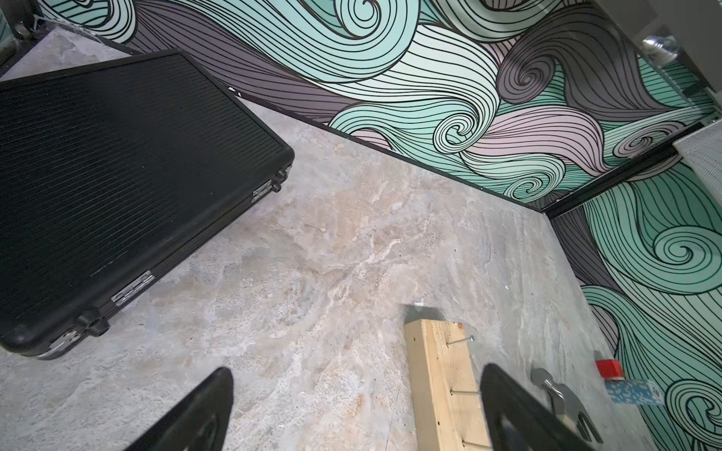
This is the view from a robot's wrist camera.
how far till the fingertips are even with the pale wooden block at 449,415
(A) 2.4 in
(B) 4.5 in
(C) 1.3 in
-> B
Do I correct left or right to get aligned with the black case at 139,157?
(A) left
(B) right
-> A
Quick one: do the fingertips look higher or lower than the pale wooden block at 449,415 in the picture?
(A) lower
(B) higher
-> B
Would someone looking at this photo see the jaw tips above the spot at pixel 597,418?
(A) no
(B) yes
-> B
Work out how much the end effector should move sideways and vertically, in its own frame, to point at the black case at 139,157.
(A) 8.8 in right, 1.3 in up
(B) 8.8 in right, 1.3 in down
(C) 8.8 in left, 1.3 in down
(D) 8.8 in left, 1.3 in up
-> D
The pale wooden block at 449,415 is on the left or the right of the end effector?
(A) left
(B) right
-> B
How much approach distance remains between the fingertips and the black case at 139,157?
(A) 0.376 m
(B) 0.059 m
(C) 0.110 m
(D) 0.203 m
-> D
